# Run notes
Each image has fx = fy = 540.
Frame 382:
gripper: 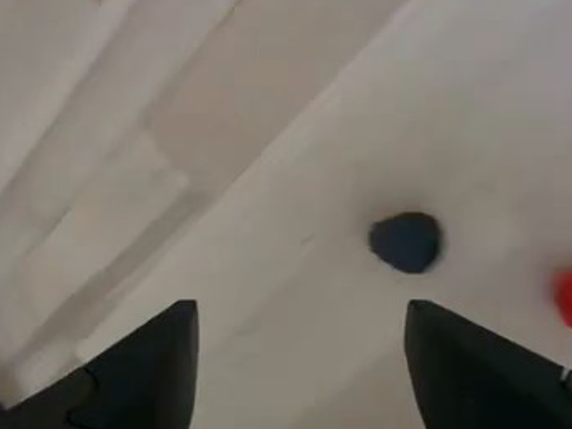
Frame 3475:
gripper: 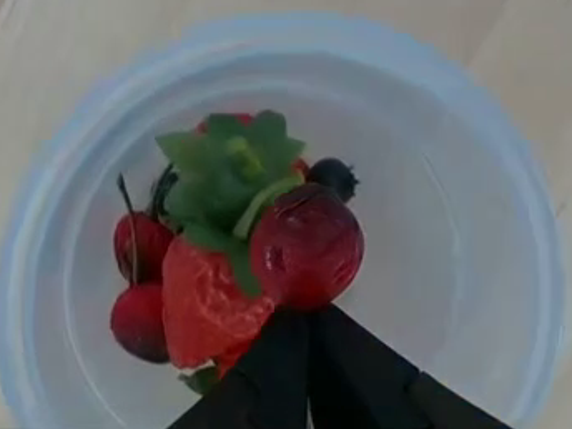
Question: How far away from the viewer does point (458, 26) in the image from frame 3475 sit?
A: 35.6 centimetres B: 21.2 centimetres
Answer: B

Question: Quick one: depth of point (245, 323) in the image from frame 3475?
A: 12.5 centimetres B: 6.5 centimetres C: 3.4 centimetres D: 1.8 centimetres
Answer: A

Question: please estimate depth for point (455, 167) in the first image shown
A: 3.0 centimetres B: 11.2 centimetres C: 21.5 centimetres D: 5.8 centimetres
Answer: C

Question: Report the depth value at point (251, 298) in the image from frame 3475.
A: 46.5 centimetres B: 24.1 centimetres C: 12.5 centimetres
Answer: C

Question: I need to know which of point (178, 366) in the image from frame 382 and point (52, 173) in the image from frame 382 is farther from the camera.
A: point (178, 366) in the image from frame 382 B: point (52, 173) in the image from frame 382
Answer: B

